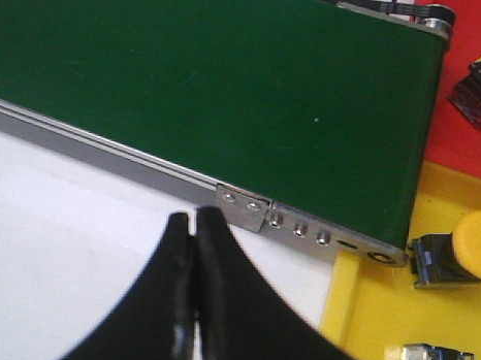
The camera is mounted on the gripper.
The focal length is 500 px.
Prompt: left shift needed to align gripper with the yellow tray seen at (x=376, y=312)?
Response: no

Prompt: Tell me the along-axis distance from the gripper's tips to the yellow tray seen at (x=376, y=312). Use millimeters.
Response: 163 mm

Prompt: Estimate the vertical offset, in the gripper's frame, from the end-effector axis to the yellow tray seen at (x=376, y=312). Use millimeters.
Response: down: 165 mm

